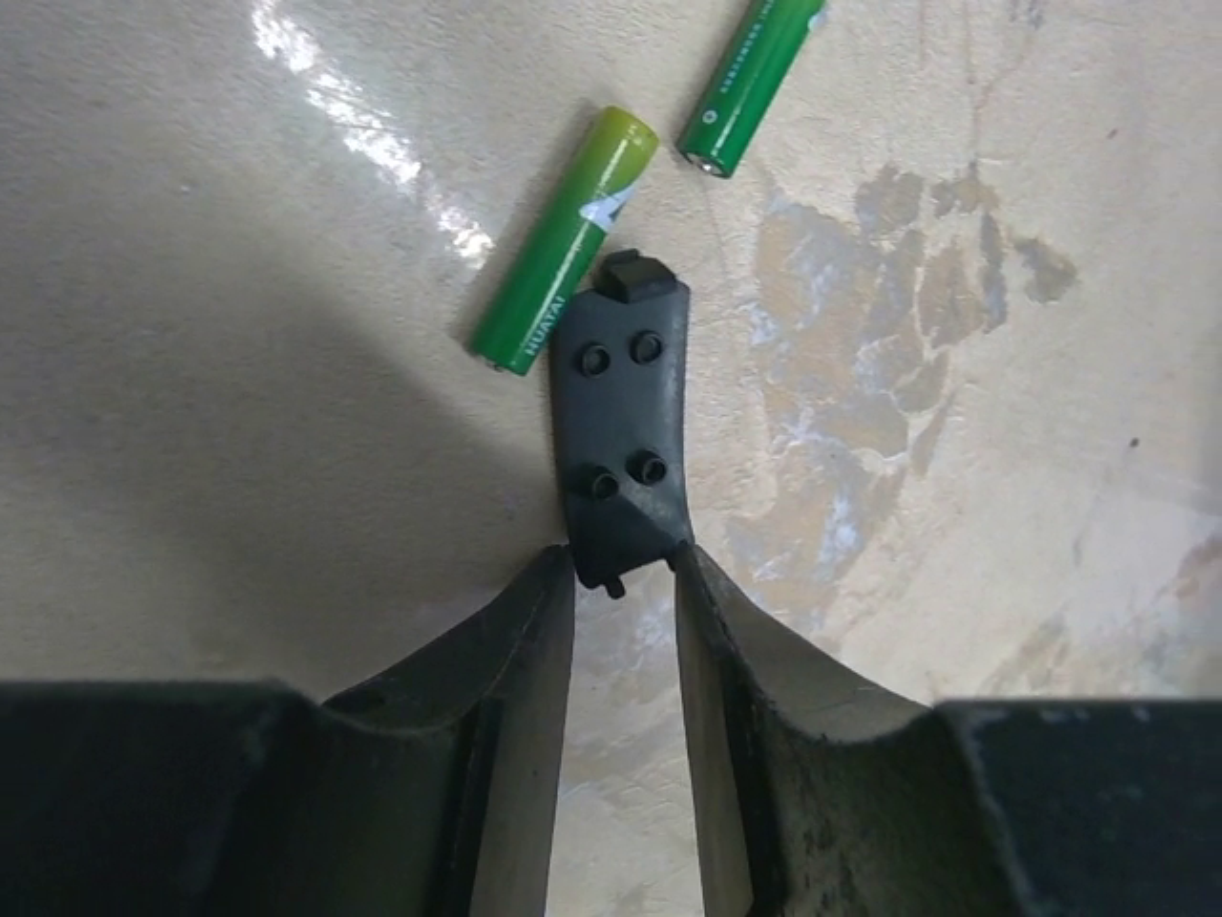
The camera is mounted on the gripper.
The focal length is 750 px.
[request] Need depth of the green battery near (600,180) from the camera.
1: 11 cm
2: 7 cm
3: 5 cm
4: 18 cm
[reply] 1: 11 cm
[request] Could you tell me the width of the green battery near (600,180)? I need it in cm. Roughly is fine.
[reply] 1 cm.
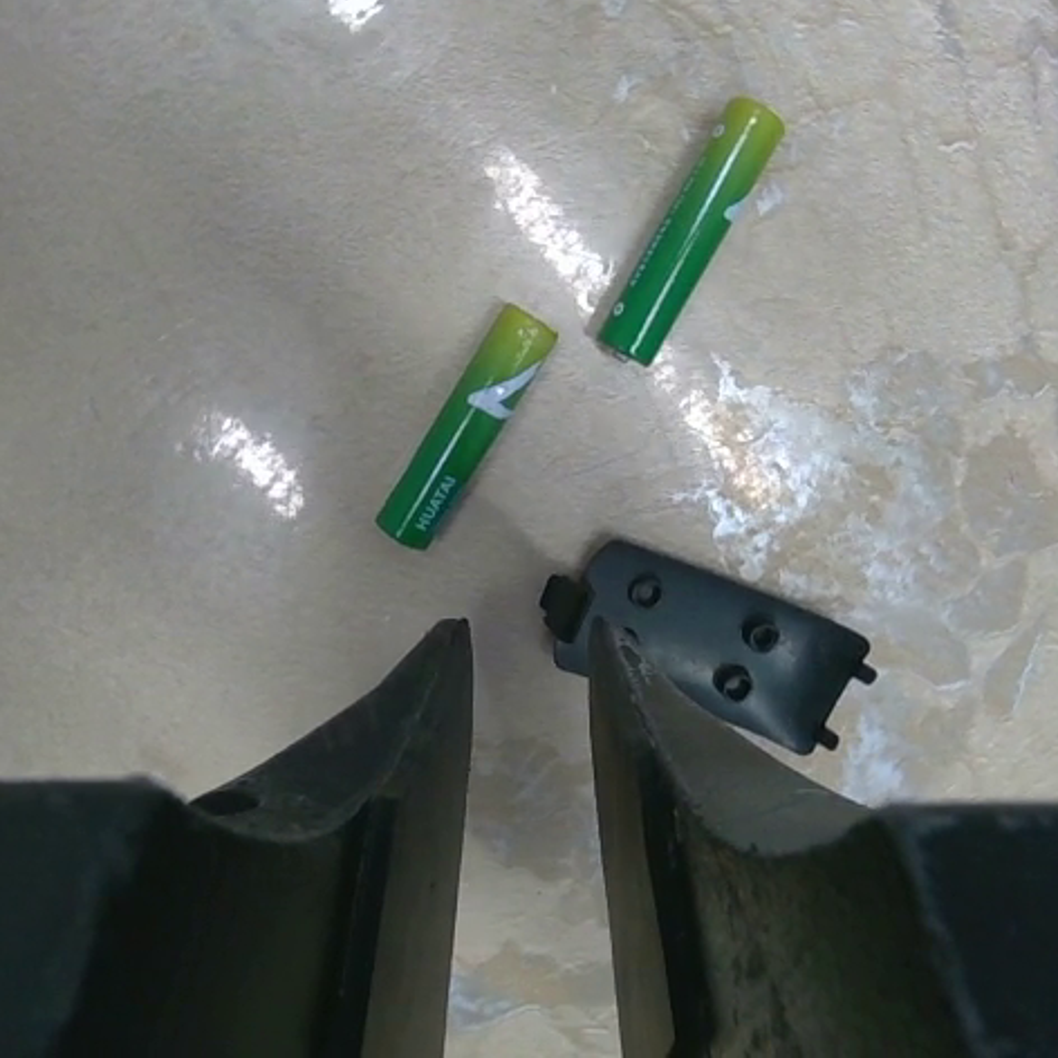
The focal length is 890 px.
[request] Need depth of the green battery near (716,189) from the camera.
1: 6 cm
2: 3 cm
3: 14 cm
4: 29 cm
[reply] 3: 14 cm
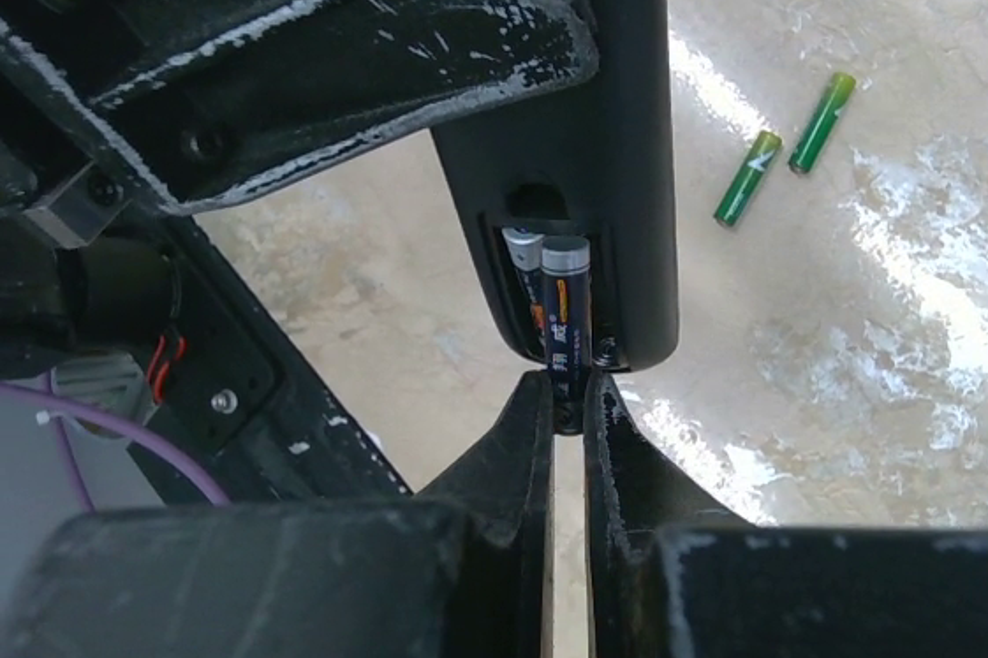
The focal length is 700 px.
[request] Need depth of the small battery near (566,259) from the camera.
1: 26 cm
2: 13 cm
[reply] 2: 13 cm
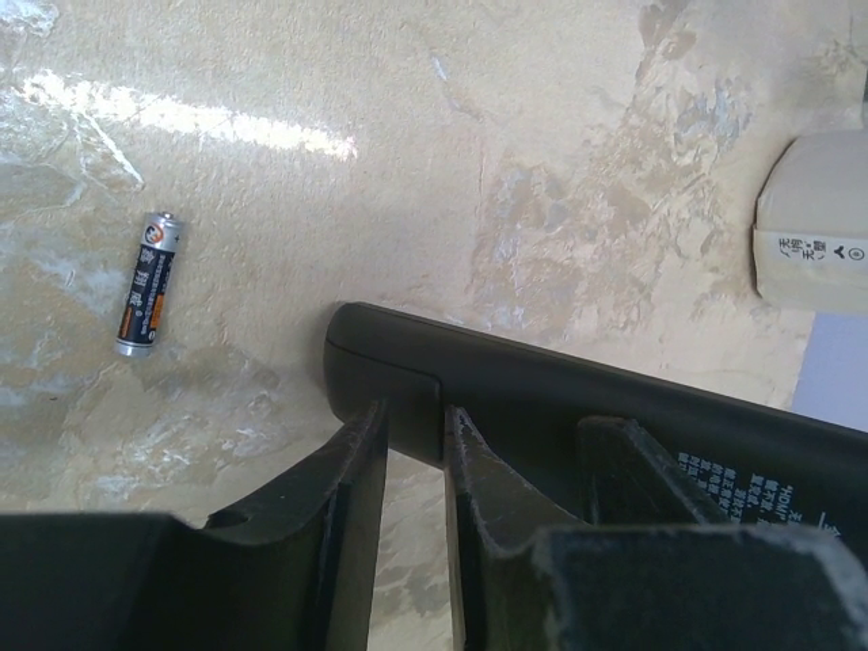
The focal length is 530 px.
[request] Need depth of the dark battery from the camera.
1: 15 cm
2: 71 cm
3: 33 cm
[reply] 1: 15 cm
